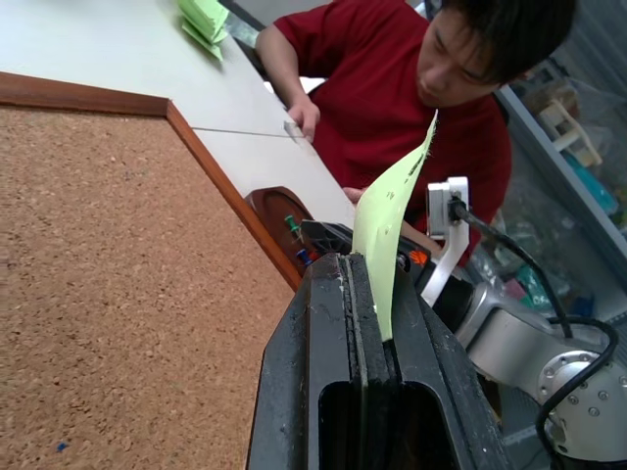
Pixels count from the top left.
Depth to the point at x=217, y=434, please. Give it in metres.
Estimated at 0.19 m.
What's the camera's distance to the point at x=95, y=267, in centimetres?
About 19 cm.
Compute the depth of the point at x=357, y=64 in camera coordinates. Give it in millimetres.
The point at x=357, y=64 sits about 831 mm away.
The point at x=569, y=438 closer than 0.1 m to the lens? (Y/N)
N.
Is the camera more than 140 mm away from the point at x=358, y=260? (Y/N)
N.
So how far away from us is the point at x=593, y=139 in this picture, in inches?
It's 47 in away.
